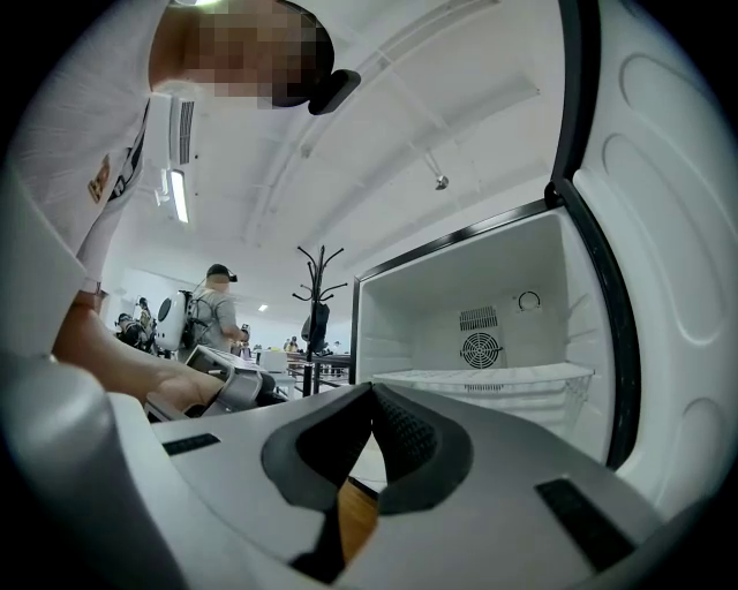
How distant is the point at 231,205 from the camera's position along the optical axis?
2.44 metres

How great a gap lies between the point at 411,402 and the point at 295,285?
4.96m

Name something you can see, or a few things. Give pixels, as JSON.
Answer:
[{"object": "wire shelf", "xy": [495, 377]}, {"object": "person", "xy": [212, 305]}]

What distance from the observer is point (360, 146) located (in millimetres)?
1920

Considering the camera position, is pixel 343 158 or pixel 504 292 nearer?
pixel 504 292

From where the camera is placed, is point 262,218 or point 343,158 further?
point 262,218

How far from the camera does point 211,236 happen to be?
295.2 centimetres

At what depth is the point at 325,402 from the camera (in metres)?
0.08

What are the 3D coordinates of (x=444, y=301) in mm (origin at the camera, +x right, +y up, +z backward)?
(204, -8, -466)

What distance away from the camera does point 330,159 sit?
206.1 cm

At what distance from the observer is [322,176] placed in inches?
90.24

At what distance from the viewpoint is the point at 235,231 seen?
298.6cm

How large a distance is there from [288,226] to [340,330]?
2695 millimetres

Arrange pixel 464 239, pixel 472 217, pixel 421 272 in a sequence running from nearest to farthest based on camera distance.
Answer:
1. pixel 464 239
2. pixel 421 272
3. pixel 472 217

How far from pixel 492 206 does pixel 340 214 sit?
2665 millimetres

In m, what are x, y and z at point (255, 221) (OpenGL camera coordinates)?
(-2.244, 1.491, -2.883)

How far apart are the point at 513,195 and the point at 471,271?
3208 mm

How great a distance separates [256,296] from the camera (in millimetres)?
4722
